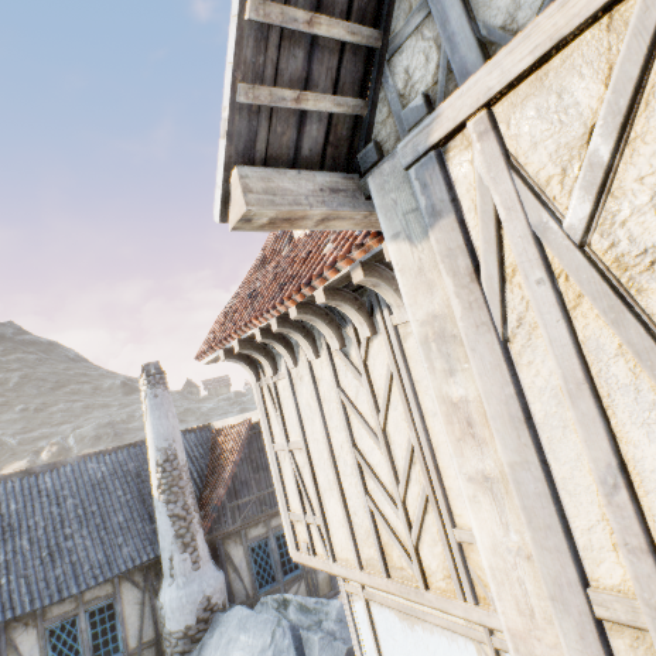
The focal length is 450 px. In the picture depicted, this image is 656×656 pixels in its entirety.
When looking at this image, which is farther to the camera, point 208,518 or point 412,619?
point 208,518

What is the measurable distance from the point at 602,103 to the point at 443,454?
2.92 metres

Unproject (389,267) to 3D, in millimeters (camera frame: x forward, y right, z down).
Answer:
(3936, 520, -527)

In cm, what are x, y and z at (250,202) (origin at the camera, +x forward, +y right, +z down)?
(222, -39, -63)

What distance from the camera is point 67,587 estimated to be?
10.6 metres

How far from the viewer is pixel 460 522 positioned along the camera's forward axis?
3747 millimetres

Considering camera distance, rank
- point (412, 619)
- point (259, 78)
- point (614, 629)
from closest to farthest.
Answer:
point (614, 629)
point (259, 78)
point (412, 619)

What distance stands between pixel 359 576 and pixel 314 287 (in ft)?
10.2

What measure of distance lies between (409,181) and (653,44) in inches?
39.4

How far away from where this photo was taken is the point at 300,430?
5.57 metres

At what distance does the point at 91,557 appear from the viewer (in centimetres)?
1140

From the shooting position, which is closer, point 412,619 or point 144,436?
point 412,619

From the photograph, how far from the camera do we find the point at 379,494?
4536mm

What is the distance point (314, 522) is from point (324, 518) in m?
0.24

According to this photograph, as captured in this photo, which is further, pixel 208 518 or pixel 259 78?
pixel 208 518

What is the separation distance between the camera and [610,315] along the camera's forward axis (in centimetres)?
152

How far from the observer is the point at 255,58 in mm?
2095

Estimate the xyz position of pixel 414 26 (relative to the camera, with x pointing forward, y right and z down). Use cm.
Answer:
(227, 44, -153)

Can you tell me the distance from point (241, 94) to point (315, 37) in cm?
51

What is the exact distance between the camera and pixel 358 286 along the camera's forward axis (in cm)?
431

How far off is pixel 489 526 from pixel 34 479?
46.8 ft

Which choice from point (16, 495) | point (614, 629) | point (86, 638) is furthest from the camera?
point (16, 495)

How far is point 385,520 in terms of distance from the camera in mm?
4477
